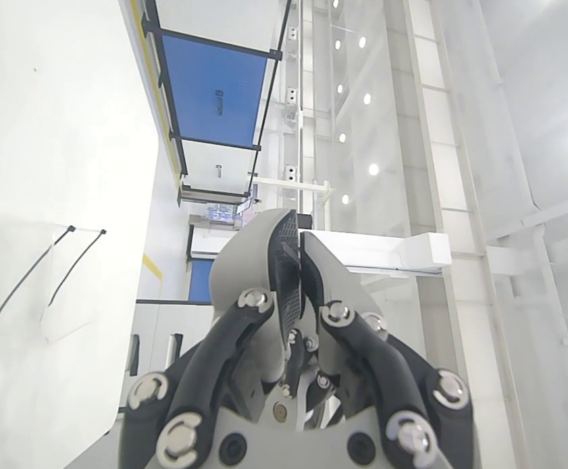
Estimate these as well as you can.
[INFO] camera range to the spot at pixel x=512, y=99: 2.8 metres
[INFO] the spot at pixel x=423, y=300 depth beyond the spot at pixel x=498, y=217: 0.6 metres
[INFO] camera range to the spot at pixel x=483, y=212: 3.0 metres
[INFO] viewer distance to the spot at pixel x=347, y=240: 3.2 metres
[INFO] range delta the spot at pixel x=152, y=16 minus the spot at pixel x=87, y=190: 1.7 metres
[INFO] line length the spot at pixel x=483, y=212 to the spot at pixel x=347, y=240: 1.4 metres
[INFO] the spot at pixel x=498, y=217 / the spot at pixel x=87, y=190 distance: 3.4 metres
